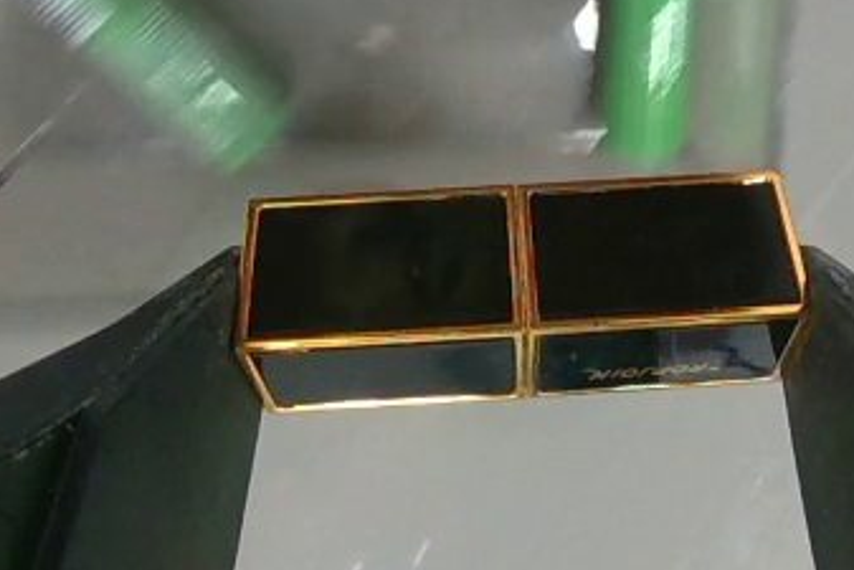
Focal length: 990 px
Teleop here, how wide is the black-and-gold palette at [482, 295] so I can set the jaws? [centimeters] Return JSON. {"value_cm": 2.9}
